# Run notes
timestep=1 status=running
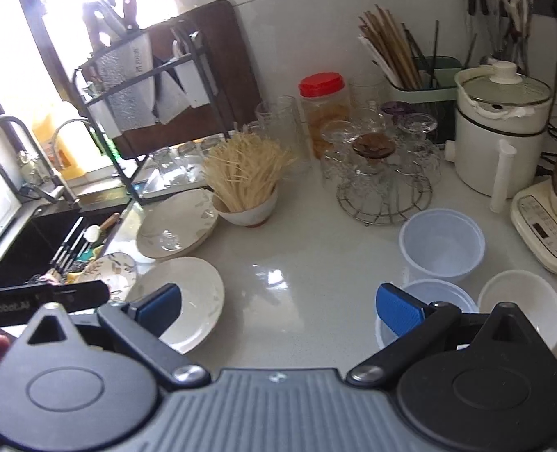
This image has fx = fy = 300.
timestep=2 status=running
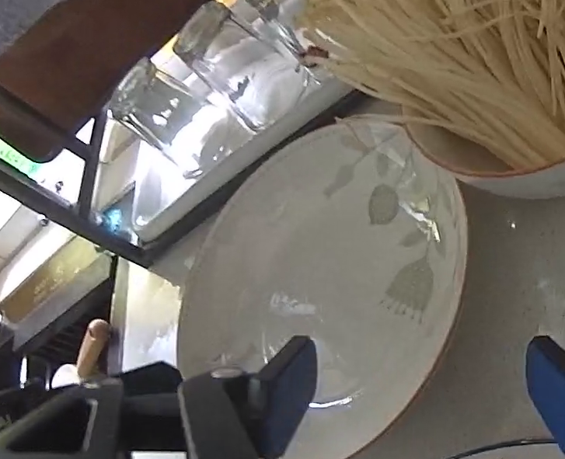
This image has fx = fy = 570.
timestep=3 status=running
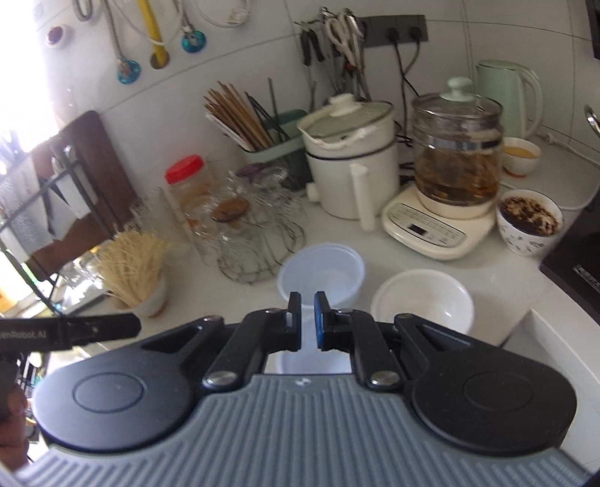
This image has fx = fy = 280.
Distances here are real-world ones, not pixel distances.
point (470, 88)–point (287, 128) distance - 15 inches
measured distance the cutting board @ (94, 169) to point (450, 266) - 28 inches
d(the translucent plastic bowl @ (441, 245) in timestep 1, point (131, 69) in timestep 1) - 24 inches
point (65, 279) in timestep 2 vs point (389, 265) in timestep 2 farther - Point (65, 279) in timestep 2
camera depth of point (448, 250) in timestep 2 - 10 inches
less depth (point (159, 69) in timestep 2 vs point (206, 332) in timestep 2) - Point (206, 332) in timestep 2
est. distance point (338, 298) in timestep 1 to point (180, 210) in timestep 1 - 15 inches
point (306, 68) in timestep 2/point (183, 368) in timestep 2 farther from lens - Point (306, 68) in timestep 2
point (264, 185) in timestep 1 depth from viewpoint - 19 inches
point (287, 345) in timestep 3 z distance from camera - 4 inches
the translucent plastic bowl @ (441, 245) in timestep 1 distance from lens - 16 inches
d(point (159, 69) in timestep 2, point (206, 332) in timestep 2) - 8 inches
